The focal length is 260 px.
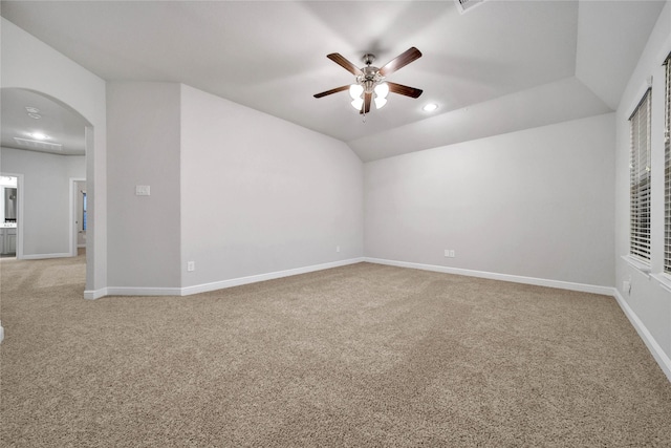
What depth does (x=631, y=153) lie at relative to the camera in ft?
8.89

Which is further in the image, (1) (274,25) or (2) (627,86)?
(2) (627,86)

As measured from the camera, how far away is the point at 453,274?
460 cm

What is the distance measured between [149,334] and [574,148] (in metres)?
5.32

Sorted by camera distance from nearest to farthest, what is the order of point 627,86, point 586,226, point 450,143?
point 627,86 → point 586,226 → point 450,143

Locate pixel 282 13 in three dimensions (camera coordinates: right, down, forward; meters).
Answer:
(-0.43, -1.70, 2.13)

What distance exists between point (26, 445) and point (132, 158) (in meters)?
3.04

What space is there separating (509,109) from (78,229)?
1109 centimetres

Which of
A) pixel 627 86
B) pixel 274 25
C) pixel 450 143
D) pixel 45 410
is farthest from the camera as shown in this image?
pixel 450 143

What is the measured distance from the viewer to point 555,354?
1870mm

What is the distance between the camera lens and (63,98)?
273 cm

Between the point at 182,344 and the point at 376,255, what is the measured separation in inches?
170

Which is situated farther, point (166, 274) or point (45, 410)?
point (166, 274)

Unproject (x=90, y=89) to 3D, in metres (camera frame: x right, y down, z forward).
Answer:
(-2.83, -1.55, 3.06)

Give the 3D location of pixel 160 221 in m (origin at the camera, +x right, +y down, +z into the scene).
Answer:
(-2.18, -0.03, 3.30)

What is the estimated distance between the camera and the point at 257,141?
4.07m

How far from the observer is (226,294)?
3.39 meters

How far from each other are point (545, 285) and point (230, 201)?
4.66m

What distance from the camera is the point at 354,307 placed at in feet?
9.39

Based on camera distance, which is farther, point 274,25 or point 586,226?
point 586,226

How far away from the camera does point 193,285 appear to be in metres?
3.40

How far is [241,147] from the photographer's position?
388 centimetres

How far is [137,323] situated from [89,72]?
2898 mm
